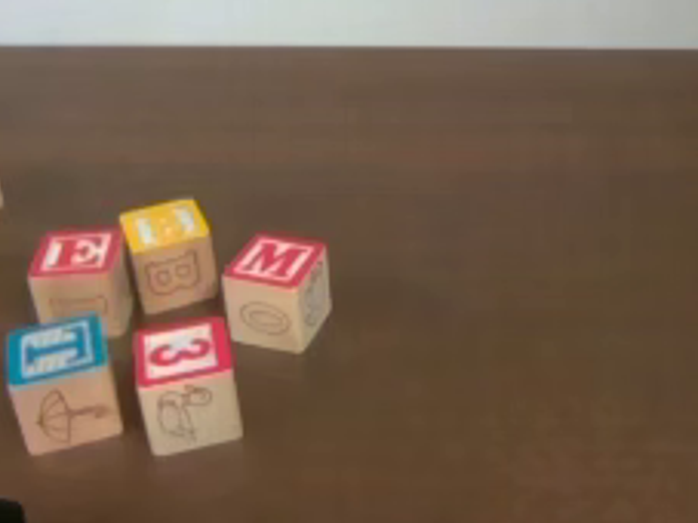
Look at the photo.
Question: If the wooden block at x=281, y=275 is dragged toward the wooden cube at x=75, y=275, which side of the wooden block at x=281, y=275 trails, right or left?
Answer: right

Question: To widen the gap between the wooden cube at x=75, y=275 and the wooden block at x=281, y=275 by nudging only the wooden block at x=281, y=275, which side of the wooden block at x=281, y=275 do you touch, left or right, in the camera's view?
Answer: left

